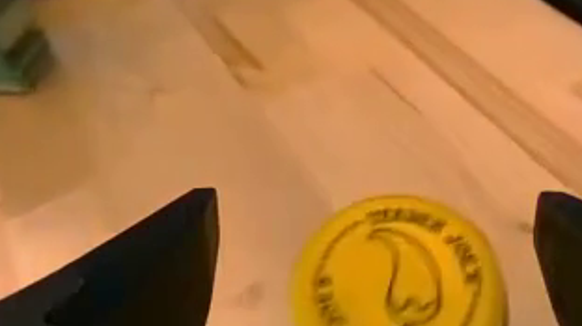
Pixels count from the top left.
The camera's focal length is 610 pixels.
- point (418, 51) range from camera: 13 inches
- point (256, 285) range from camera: 10 inches
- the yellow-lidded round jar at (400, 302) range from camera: 5 inches
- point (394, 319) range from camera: 5 inches
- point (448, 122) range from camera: 12 inches
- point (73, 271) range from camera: 3 inches
